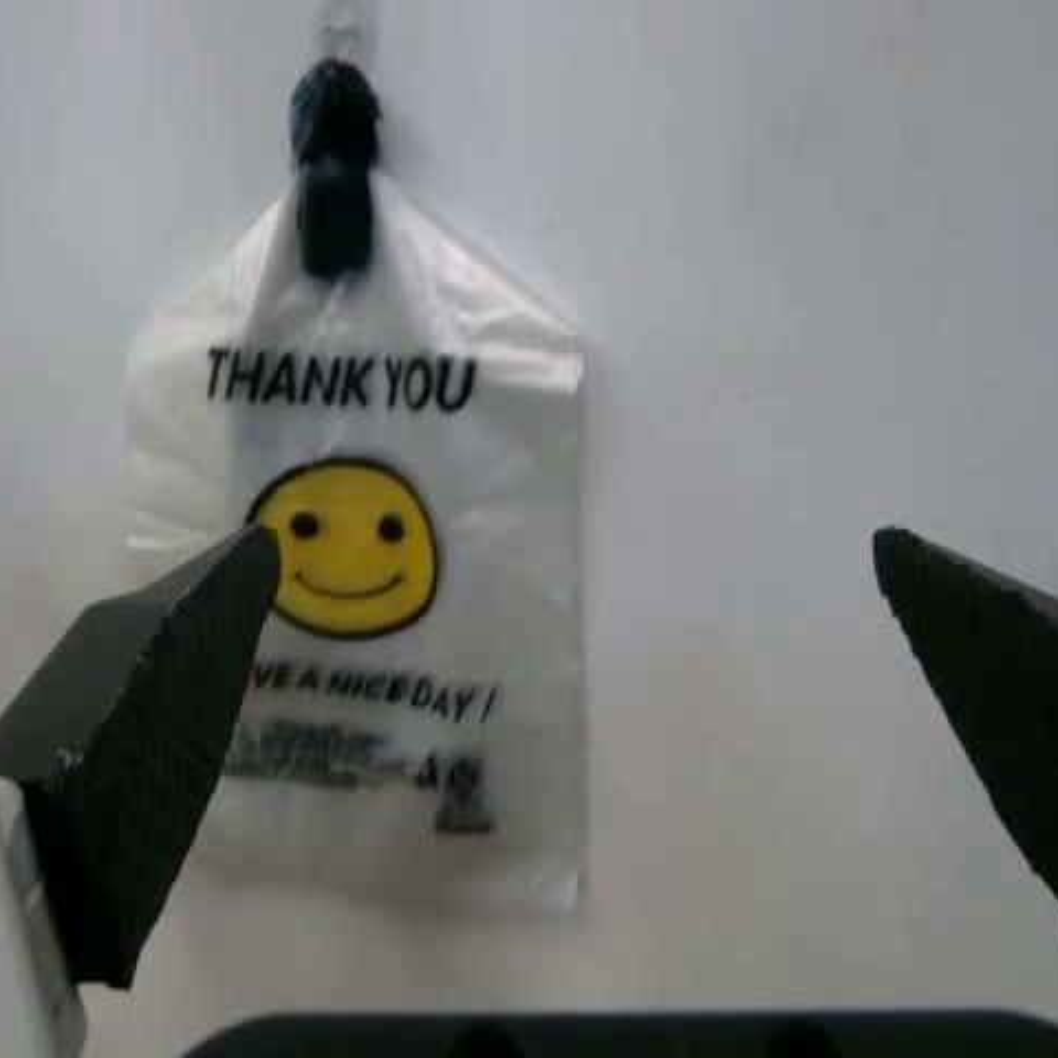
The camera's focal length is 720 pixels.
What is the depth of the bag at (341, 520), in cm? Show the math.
True size ≈ 29.2 cm
Opposite edges: (130, 523), (578, 518)
Apparent size = √((578 − 130)² + (523 − 518)²) = 448 px
Depth = focal length × true size / apparent size = 720 × 29.2 / 448 = 46.9 cm
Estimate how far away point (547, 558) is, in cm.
43.9
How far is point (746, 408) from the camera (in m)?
0.42
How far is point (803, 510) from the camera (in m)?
0.42
